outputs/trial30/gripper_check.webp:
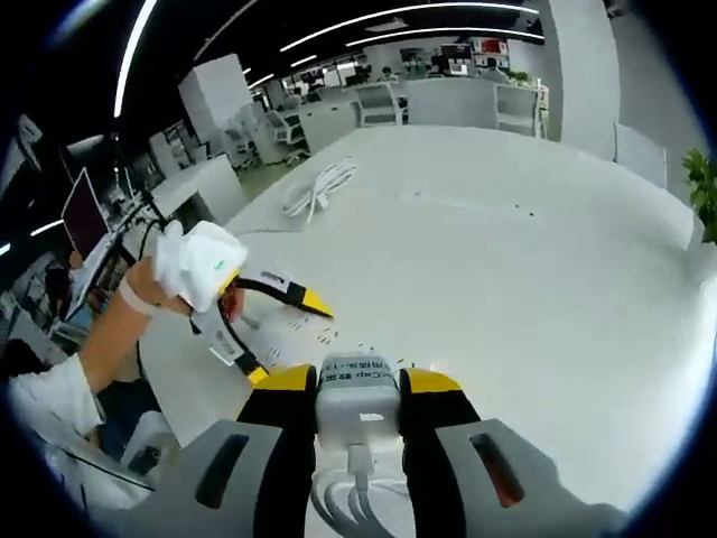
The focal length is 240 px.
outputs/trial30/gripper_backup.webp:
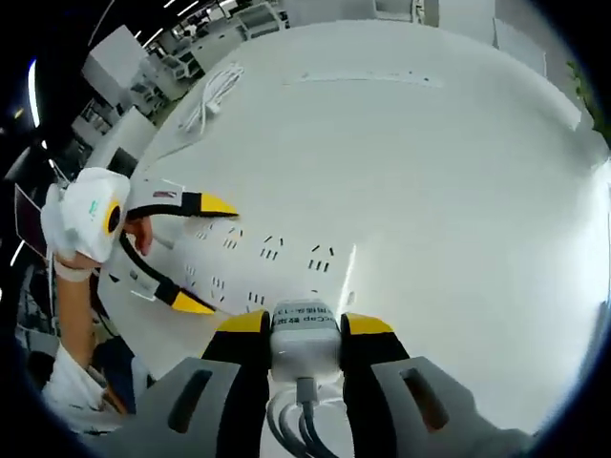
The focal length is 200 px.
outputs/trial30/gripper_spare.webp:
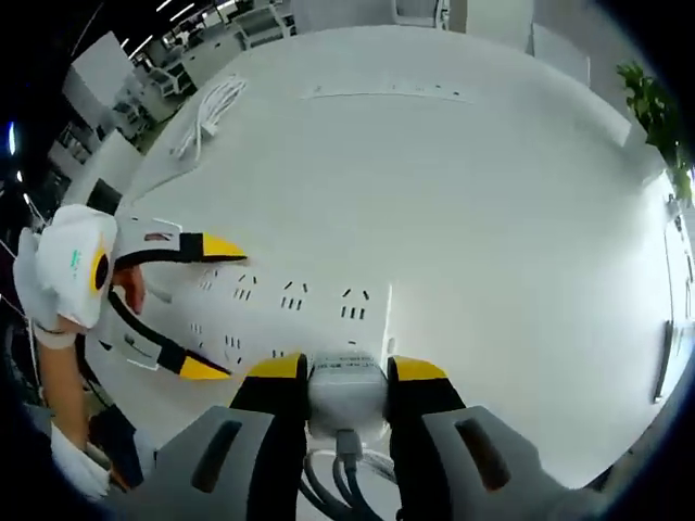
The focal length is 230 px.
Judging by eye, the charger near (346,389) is 8 cm from the camera.
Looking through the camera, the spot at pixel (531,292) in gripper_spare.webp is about 16 cm away.
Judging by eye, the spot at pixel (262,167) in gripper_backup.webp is 25 cm from the camera.
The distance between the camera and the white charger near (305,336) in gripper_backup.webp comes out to 8 cm.
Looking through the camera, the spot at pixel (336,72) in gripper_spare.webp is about 33 cm away.
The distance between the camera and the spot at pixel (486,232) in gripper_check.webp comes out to 33 cm.
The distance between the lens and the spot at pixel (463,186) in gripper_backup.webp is 17 cm.
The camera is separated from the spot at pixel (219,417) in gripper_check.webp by 22 cm.
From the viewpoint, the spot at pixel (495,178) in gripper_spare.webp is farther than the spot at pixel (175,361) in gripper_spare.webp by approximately 7 cm.
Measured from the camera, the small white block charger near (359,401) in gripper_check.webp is 8 cm away.
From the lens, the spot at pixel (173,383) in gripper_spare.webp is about 18 cm away.
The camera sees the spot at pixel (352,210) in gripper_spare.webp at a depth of 21 cm.
